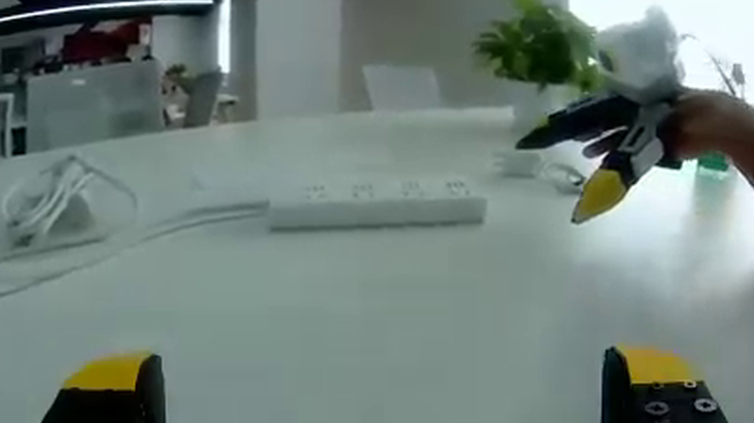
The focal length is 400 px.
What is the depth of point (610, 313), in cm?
20.8
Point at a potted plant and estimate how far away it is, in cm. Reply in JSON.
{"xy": [538, 49], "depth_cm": 83.8}
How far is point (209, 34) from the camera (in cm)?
426.9
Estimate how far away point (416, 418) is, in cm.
14.1
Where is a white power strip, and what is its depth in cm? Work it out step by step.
Pixel: (377, 202)
Edge pixels: (269, 207), (485, 199)
Apparent size = √((485 − 269)² + (207 − 199)²) = 216 px
True size ≈ 19.5 cm
Distance = focal length × true size / apparent size = 400 × 19.5 / 216 = 36.1 cm
